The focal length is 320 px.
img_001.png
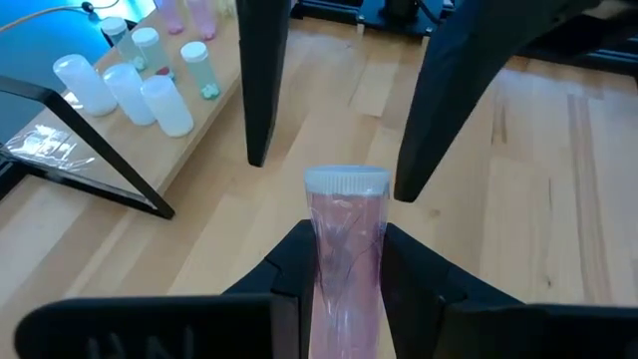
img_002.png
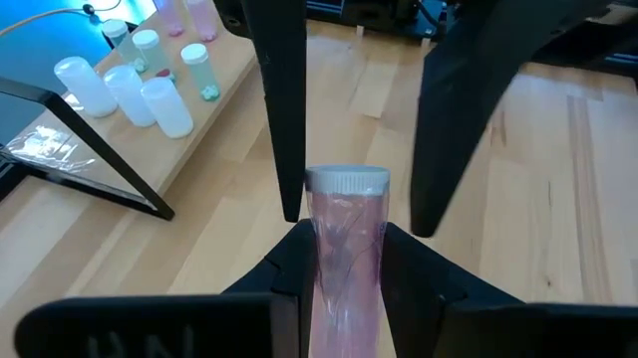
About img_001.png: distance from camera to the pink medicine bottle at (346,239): 0.095 m.
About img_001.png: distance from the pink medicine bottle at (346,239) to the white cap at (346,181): 0.017 m.
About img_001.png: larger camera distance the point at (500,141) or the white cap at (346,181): The point at (500,141).
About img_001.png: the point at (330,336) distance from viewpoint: 0.102 m.
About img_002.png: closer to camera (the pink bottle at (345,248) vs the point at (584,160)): The pink bottle at (345,248).
